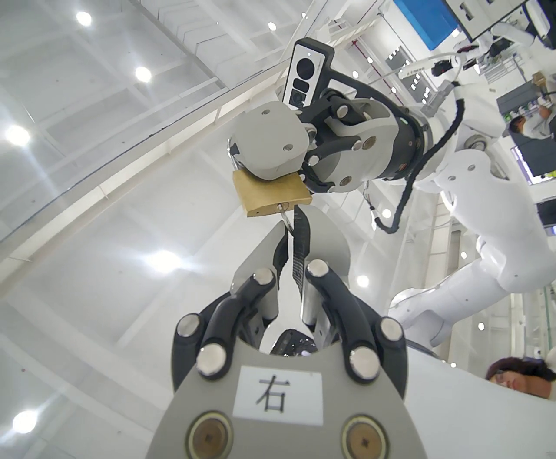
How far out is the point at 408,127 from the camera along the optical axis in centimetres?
16.7

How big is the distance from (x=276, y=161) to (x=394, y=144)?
10.6 centimetres

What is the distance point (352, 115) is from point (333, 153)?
0.027 metres

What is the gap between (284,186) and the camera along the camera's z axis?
0.412 feet

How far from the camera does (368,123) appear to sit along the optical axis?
137 millimetres

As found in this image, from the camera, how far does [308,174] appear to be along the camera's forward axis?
5.80 inches

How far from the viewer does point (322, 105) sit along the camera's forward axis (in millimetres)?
130

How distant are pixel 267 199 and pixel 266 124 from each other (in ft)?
0.158

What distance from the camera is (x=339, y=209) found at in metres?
4.636

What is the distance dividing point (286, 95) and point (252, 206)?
155 millimetres

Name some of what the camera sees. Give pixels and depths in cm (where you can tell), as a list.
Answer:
- key (286, 221)
- lock (272, 193): 12.3 cm

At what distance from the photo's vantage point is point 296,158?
0.388ft

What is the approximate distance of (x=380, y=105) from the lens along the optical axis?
0.500 feet

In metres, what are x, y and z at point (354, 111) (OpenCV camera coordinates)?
(0.045, -0.067, 0.132)

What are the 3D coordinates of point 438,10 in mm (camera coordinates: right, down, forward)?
(979, -1297, 1187)
